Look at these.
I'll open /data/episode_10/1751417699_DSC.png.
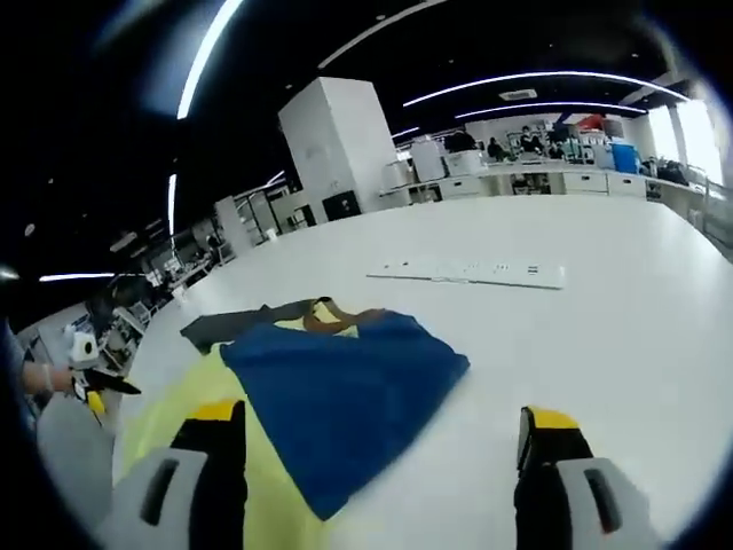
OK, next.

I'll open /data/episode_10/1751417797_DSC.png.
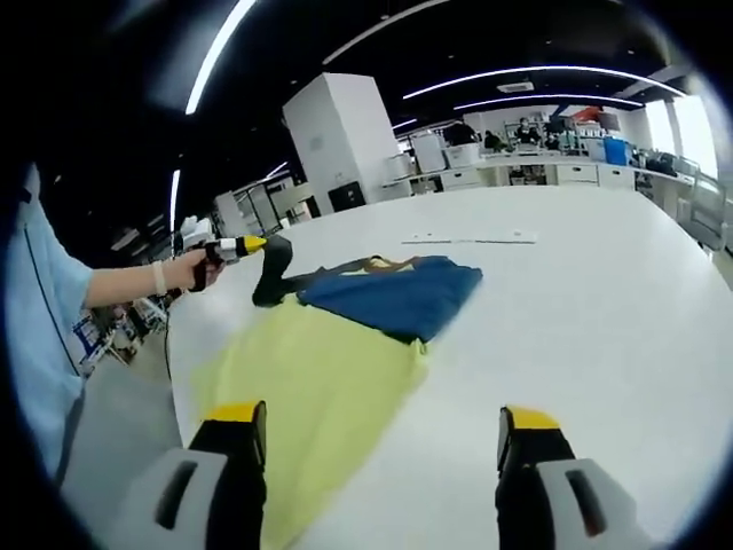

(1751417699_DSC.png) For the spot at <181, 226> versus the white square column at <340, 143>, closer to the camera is the white square column at <340, 143>.
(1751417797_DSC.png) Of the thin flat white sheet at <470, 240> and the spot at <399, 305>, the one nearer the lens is the spot at <399, 305>.
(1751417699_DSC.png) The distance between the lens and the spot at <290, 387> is 19.3 cm.
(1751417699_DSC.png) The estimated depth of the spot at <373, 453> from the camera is 12.3 cm.
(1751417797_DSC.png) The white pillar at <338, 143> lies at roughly 245.7 cm from the camera.
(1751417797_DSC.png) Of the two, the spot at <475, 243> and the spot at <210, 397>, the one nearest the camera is the spot at <210, 397>.
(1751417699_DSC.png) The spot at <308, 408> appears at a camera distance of 16.7 cm.
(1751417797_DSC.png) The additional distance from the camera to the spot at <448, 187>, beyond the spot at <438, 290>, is 183.6 cm.
